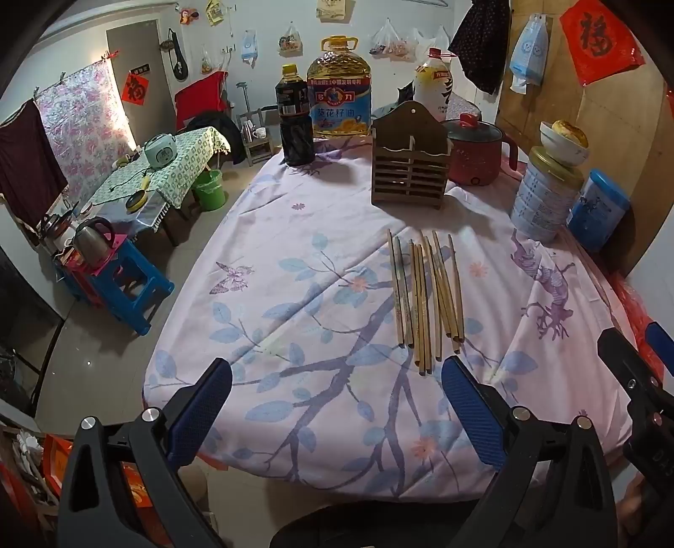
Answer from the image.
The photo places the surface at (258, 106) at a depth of two thousand two hundred five millimetres.
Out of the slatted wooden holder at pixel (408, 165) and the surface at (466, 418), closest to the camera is the surface at (466, 418).
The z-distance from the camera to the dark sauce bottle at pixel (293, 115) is four hundred ninety-four millimetres.
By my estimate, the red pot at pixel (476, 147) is four hundred twenty-seven millimetres from the camera.
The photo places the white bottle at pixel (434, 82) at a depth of four hundred fifty-three millimetres.
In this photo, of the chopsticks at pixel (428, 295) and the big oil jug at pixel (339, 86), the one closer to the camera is the chopsticks.
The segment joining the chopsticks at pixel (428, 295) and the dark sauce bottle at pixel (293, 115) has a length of four hundred eighty-six millimetres.
